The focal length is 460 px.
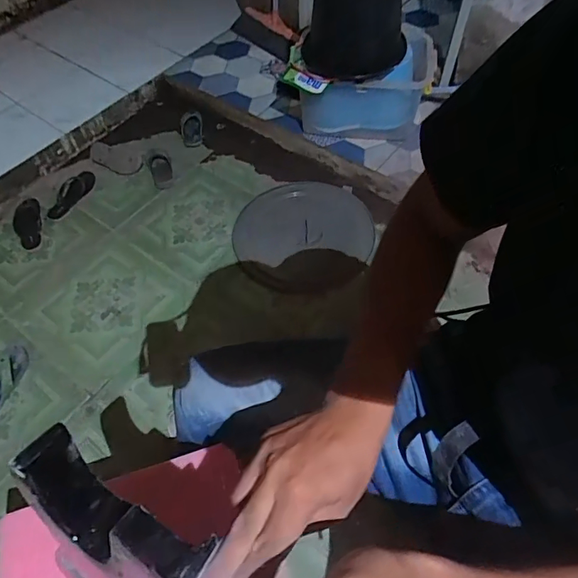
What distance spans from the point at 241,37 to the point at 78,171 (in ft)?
2.73

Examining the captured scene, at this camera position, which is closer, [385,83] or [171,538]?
[171,538]

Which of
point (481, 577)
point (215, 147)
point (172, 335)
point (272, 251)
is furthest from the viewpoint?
point (215, 147)

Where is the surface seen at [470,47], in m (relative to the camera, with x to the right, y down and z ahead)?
(0.564, -0.752, 1.434)

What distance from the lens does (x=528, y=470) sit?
1.276 feet

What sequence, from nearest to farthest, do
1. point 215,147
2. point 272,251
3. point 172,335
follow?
point 172,335
point 272,251
point 215,147

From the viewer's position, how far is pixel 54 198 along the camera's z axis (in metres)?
1.54

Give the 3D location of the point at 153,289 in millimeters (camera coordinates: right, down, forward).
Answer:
(-398, 3, 1355)

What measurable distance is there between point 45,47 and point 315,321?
1.53m

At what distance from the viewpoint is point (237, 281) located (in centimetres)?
129.8

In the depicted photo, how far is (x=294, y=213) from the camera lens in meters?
1.46

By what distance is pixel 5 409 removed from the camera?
1159 mm

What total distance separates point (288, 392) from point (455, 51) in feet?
4.59

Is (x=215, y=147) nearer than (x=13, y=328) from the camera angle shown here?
No

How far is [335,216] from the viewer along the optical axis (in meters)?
1.44

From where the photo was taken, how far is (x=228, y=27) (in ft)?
6.12

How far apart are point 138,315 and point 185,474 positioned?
0.74 metres

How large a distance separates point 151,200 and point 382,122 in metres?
0.78

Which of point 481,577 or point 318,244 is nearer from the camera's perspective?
point 481,577

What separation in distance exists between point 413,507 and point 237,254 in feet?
3.19

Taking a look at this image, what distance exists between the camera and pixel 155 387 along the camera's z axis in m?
1.18

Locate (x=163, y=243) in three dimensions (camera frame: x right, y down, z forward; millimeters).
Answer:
(-390, -142, 1434)

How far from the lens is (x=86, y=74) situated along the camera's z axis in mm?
1780
